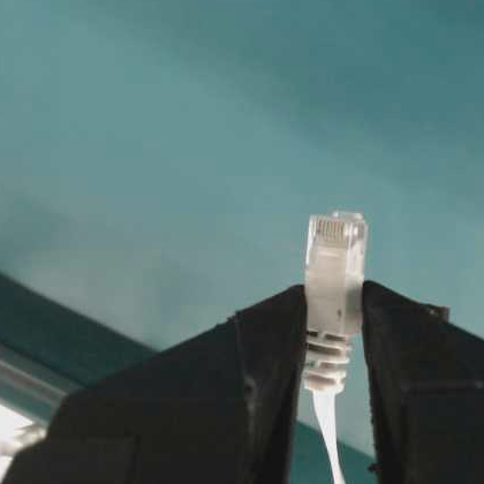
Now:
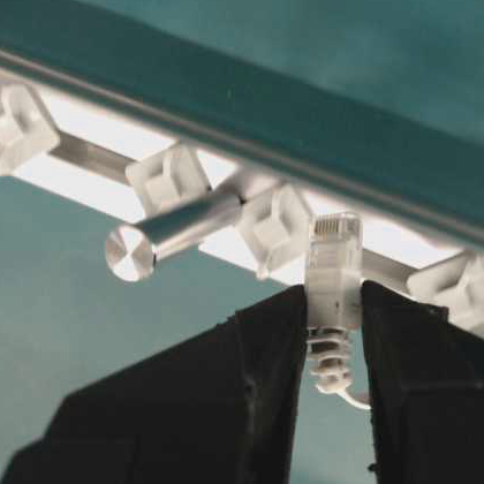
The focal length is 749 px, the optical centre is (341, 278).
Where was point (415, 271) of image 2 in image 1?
out of view
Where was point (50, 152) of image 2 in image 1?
out of view
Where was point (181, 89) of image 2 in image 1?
[42, 344]
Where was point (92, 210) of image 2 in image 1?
out of view
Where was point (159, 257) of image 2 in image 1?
out of view
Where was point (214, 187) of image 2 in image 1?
hidden
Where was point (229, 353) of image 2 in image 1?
on the gripper
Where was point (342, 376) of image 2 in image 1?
moved
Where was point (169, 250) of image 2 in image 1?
out of view
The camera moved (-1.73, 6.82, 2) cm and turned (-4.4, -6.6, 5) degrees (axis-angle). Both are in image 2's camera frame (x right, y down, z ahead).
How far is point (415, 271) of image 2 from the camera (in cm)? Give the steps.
In image 1: out of view, so can't triangulate
Depth ≈ 19.8 cm
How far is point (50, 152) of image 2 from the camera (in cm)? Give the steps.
In image 1: out of view, so can't triangulate
Depth ≈ 21.5 cm
